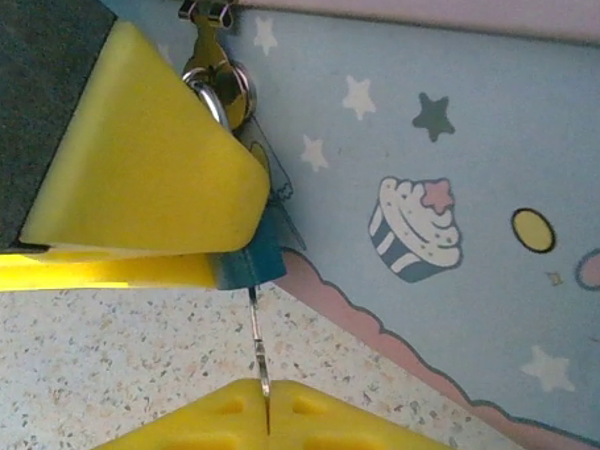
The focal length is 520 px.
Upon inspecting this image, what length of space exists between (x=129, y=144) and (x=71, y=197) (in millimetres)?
11

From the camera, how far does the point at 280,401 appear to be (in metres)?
0.082

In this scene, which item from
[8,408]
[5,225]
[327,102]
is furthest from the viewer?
[8,408]

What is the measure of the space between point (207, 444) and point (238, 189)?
0.128ft

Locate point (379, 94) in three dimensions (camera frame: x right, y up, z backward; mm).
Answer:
(12, 20, -79)

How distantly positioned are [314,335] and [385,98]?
0.127 meters

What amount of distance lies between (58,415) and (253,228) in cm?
16.8

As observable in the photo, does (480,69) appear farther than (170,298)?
No

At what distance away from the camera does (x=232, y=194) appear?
0.278ft

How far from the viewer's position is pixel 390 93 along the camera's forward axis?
0.253 ft

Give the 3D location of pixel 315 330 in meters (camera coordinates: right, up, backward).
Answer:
(0.006, -0.039, -0.191)

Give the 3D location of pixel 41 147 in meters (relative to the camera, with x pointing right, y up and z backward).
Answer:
(-0.032, 0.010, -0.062)

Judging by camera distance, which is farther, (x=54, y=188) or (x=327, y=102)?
(x=327, y=102)

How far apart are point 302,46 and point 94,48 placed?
0.034 metres

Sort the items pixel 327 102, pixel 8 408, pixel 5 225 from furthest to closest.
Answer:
pixel 8 408
pixel 327 102
pixel 5 225

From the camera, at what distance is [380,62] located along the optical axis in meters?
0.076

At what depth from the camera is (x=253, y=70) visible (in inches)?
3.75

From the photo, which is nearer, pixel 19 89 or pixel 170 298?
pixel 19 89

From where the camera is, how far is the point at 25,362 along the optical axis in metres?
0.232

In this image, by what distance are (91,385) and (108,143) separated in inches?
6.93

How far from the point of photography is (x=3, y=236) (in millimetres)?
59

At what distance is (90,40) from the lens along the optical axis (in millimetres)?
66

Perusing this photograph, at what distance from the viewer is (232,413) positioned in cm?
7.8
